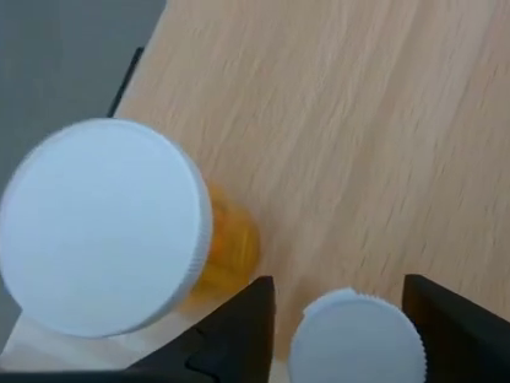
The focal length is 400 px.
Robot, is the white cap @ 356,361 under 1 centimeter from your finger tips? no
